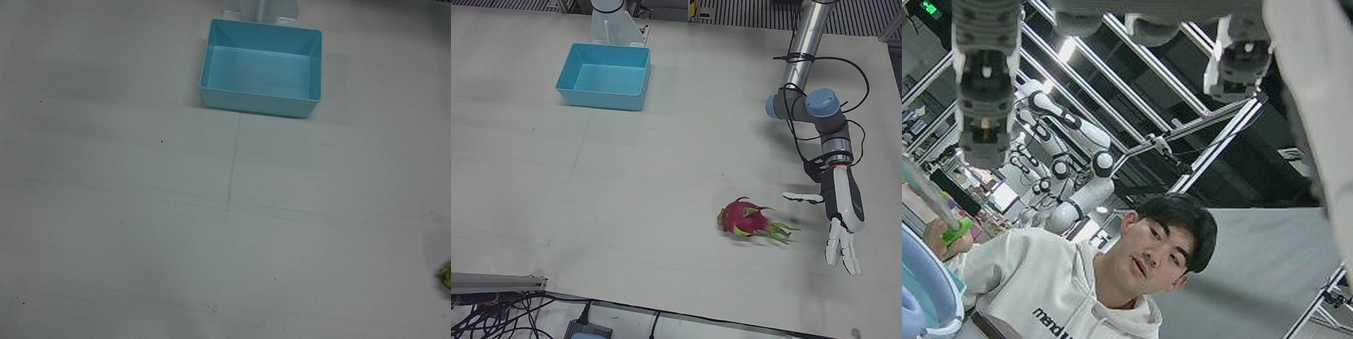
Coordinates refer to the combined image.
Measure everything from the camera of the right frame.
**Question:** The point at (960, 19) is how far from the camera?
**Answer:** 5.2in

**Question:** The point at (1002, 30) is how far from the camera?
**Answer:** 5.6in

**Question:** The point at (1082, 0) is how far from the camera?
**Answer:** 3.8in

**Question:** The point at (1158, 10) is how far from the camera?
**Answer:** 3.9in

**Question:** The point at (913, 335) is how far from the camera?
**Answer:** 16.9in

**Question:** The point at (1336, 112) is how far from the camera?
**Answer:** 3.0in

